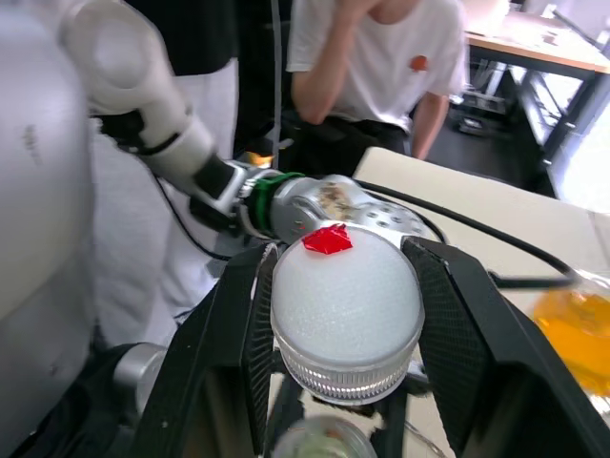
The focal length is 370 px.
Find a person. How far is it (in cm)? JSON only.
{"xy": [376, 48], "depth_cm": 91.0}
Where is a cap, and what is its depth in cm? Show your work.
Position in the image: (346, 310)
Edges: (326, 227), (368, 402)
Apparent span = √((368 - 326)² + (402 - 227)²) = 180 px
Real span ≈ 4.5 cm
Distance = focal length · real span / apparent span = 370 · 4.5 / 180 = 9.2 cm
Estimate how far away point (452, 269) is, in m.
0.075
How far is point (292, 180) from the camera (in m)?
0.293
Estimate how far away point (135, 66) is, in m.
0.239
